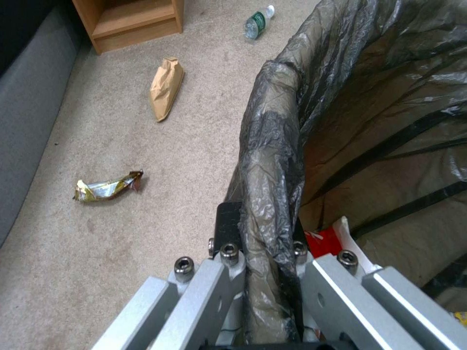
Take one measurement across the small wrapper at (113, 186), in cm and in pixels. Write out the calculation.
True span: about 16.3 cm
Edges: (75, 192), (140, 182)
Apparent span = sqrt((140 - 75)^2 + (192 - 182)^2) = 66 px
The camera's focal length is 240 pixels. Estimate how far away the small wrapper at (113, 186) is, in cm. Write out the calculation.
Distance from the camera = focal length * true span / apparent span = 240 * 16.3 / 66 = 59.3 cm
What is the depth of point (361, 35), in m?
0.157
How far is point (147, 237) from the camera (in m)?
0.556
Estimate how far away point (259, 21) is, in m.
0.871
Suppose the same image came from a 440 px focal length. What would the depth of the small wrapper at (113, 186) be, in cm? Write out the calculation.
Distance from the camera = focal length * true span / apparent span = 440 * 16.3 / 66 = 108.7 cm
